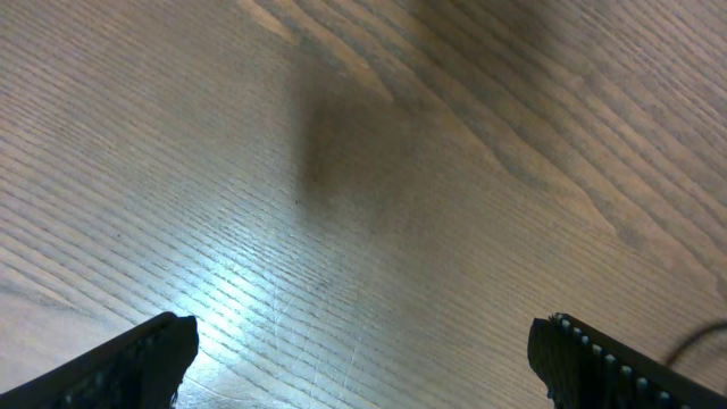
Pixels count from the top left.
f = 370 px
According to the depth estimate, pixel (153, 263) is 199 millimeters from the camera.
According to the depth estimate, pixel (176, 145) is 195 millimeters from the camera.
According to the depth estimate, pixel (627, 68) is 217 millimeters from the camera.
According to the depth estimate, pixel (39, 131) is 188 millimeters from the camera.
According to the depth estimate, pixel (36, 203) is 190 millimeters from the camera.
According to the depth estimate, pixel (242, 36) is 194 millimeters from the camera.
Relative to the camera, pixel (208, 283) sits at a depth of 203 millimeters.
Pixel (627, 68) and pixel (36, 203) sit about 338 millimeters from each other.
